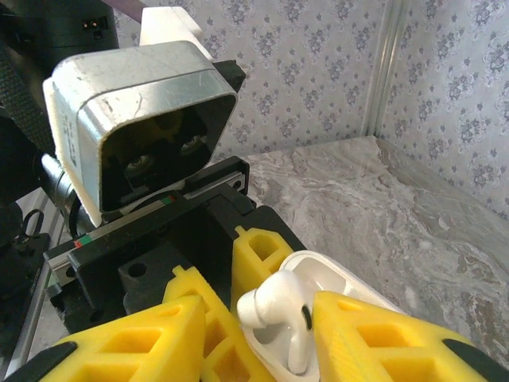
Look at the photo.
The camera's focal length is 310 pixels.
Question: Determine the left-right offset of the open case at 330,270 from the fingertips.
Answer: In the left-right direction, the open case at 330,270 is displaced from the claw by 0.024 m to the right.

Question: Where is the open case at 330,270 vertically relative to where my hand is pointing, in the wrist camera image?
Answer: In the tool frame, the up-or-down offset from the tool line to the open case at 330,270 is 0.003 m up.

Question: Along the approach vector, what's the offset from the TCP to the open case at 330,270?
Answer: For the fingertips to be even with the open case at 330,270, the arm must advance 0.014 m.

